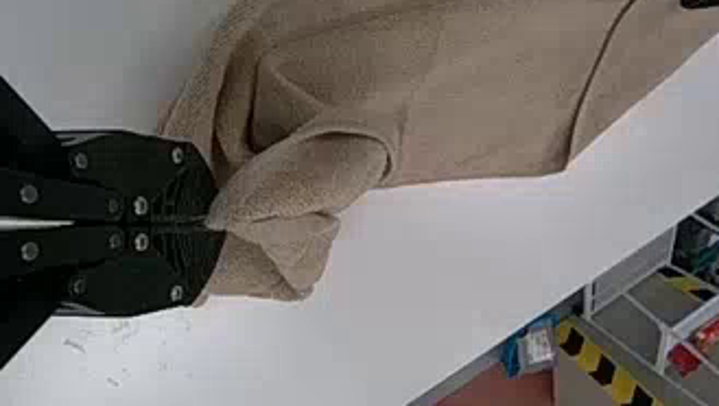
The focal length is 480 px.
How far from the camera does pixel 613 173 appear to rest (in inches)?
20.60

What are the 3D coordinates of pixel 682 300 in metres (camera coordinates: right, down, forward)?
(1.539, 0.462, 2.149)

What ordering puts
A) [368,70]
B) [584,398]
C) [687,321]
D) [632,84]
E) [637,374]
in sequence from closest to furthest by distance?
[368,70], [632,84], [687,321], [637,374], [584,398]

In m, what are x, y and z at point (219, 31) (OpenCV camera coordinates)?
(-0.083, -0.102, 0.289)

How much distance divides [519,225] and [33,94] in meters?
0.42

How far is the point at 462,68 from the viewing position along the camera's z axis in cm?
36.1

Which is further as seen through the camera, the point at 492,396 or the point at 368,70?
the point at 492,396

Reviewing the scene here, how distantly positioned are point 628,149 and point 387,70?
1.098 feet

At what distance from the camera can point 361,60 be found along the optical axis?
328 mm

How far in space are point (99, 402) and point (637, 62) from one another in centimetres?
56.3

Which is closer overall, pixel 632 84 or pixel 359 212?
pixel 359 212

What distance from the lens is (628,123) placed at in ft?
1.62

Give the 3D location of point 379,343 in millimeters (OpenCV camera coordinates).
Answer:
(21, 148, 491)

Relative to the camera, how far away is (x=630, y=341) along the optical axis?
2.08 meters

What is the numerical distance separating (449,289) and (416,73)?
246mm

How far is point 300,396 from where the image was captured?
476mm

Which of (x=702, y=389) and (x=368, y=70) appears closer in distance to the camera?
(x=368, y=70)

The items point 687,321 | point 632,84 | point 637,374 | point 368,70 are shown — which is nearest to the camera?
point 368,70

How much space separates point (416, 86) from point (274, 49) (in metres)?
0.11

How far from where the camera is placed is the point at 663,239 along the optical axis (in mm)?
2164

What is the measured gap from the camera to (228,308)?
0.39 m

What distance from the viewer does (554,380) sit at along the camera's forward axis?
256.8 centimetres

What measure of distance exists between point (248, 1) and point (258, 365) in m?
0.31
